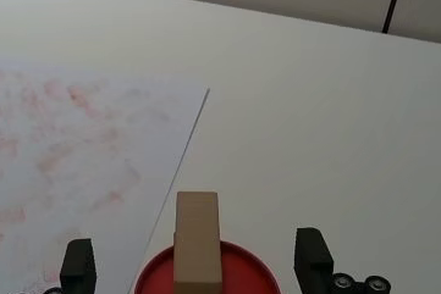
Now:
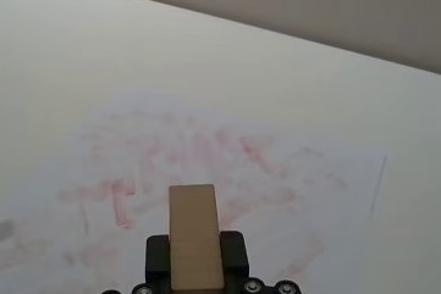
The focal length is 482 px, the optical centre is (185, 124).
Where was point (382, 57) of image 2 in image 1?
[220, 3]
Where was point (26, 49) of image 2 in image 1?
out of view
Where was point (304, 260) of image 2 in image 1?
[120, 190]
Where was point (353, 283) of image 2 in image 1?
[165, 203]
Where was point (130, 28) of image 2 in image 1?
out of view
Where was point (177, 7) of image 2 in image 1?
out of view
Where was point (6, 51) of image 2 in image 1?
out of view
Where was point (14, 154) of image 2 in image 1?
out of view
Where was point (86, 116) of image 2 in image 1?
out of view
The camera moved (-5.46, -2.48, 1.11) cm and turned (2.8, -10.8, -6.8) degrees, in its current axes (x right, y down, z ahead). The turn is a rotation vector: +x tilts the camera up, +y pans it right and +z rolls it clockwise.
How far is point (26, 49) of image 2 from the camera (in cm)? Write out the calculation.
In image 1: out of view, so can't triangulate
Depth by eye ≈ 45.2 cm
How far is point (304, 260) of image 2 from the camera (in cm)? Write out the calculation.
In image 1: (120, 190)
Lens distortion: small
Corrected for the turn = (120, 190) rotated by (-2.8, 10.8, 6.8) degrees = (202, 211)
Shift in x = 202 − 304 = -102 px
Pixels from centre = 202 − 185 = 17 px
Depth = (focal length × move right − pixels from centre × move ahead) ÷ shift = (482 × (-5.46) − 17 × 1.11) ÷ (-102) = (-2631.72 − 18.87) ÷ (-102) = -2650.59 ÷ (-102) = 26.0 cm
